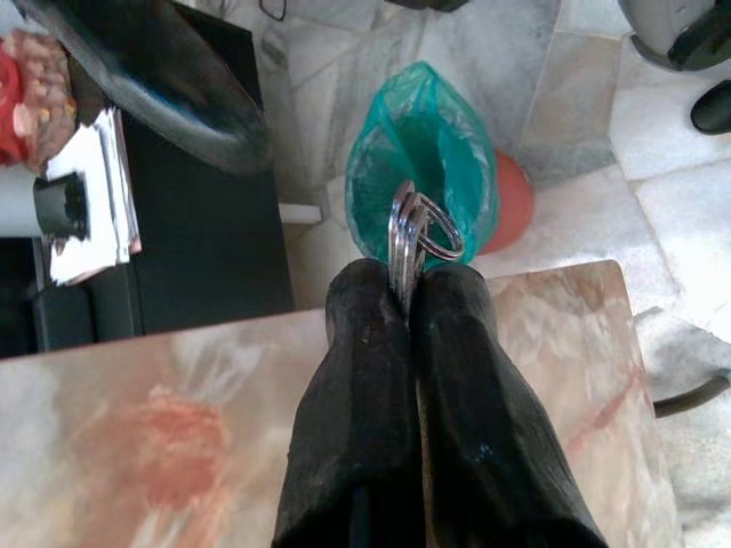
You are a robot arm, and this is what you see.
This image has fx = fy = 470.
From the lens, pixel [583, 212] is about 789 millimetres away.
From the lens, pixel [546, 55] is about 808 millimetres away.
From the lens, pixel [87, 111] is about 804 millimetres away.
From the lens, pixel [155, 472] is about 162 millimetres away.
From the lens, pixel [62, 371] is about 149 millimetres away.
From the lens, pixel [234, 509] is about 178 millimetres away.
